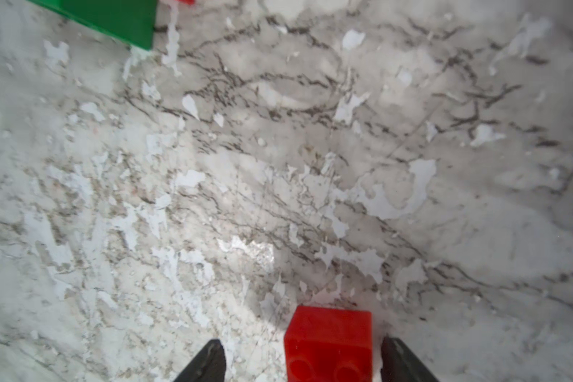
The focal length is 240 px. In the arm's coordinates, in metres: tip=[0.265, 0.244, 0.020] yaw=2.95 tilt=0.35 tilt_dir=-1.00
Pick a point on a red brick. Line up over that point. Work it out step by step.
Red brick: pixel (328, 358)
Going straight down, the gripper lands at: (299, 355)
Gap right in the image ≈ 0.012 m
Gap up in the image ≈ 0.007 m
Image right, in the arm's axes = (cos(yaw), sin(yaw)) = (cos(2.95), sin(2.95)) = (-0.982, 0.190)
Image up, in the arm's axes = (-sin(yaw), cos(yaw)) = (-0.190, -0.982)
Move = gap right × image right + gap up × image up = 0.012 × (-0.982, 0.190) + 0.007 × (-0.190, -0.982) = (-0.013, -0.005) m
Target = tip + move = (0.265, 0.244) + (-0.013, -0.005) = (0.252, 0.239) m
Length of the move = √((-0.013)² + (-0.005)²) = 0.014 m
Already lined up (within 0.02 m)? 0.014 < 0.02, so yes
